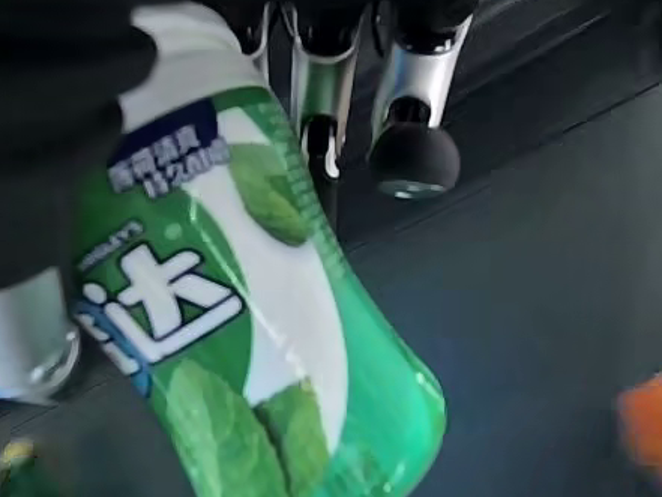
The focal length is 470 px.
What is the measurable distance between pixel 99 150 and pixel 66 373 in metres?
0.05

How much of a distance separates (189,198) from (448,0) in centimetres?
6.1

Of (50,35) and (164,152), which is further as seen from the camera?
(164,152)

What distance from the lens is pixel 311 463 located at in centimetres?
8.0

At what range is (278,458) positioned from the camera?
8.0 centimetres

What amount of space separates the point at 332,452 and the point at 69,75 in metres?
0.07

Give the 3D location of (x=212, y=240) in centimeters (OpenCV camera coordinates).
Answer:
(-2.0, -0.1, 7.7)

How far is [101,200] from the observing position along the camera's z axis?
0.07 m

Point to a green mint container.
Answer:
(252, 398)

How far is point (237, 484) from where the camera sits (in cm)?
8.0

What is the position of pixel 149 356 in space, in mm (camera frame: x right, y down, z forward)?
(-31, 19, 79)

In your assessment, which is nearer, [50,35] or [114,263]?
[50,35]

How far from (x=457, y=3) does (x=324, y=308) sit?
0.06 metres

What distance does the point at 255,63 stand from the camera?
0.14 metres

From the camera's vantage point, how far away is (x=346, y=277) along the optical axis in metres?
0.09

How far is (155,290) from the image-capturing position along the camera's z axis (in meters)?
0.08

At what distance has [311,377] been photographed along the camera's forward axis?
8.0 centimetres
